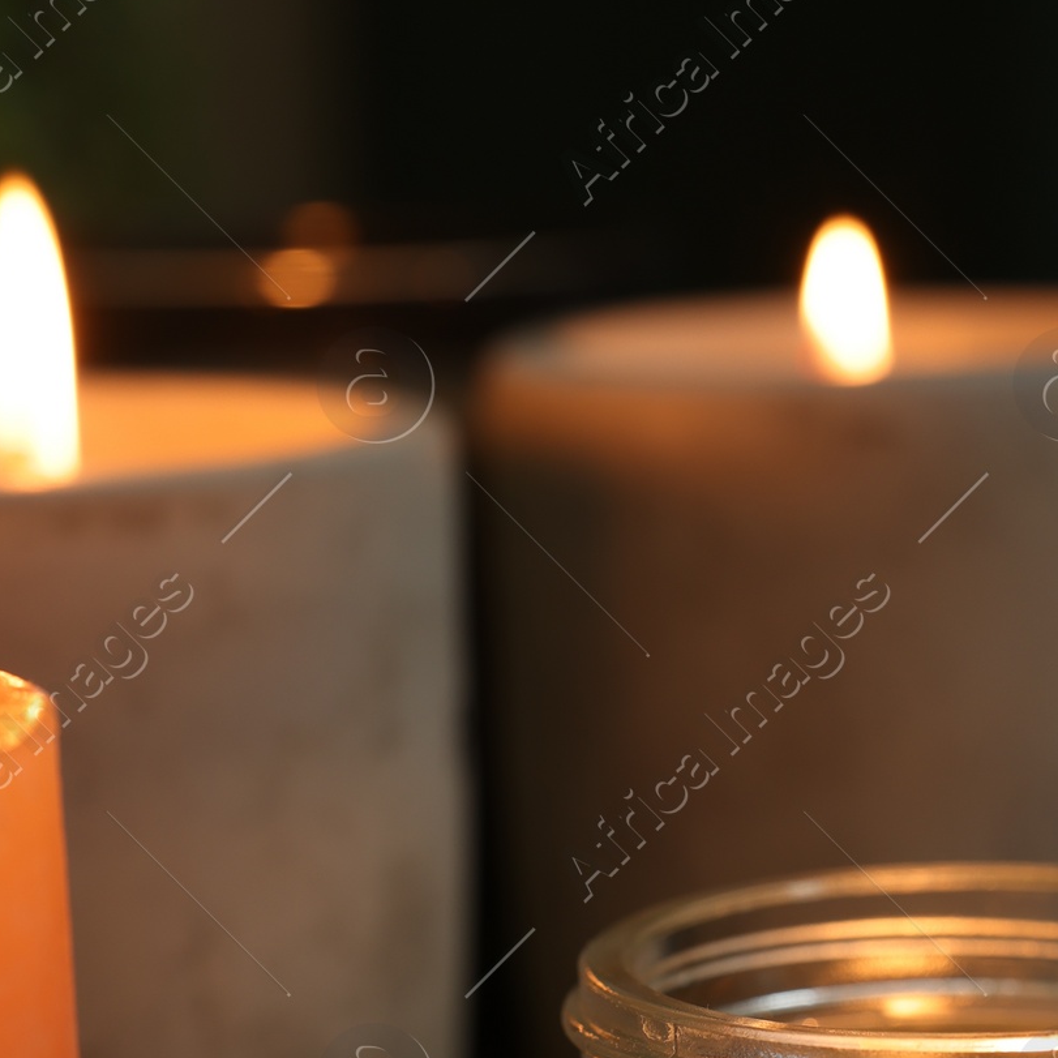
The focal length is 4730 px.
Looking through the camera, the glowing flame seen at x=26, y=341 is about 41.4 centimetres away.
